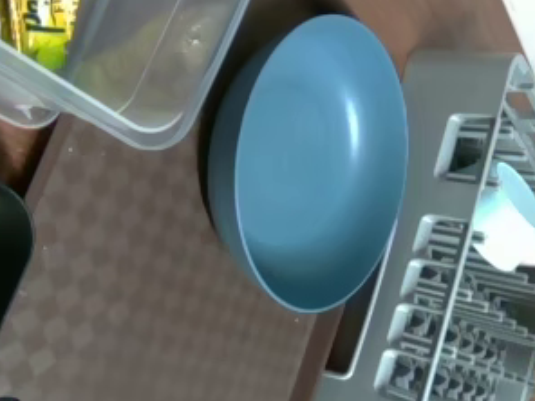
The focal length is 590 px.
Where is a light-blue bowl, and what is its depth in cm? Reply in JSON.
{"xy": [309, 136], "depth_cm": 44.7}
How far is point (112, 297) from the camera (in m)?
0.33
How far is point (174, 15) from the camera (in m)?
0.26
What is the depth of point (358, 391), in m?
0.48
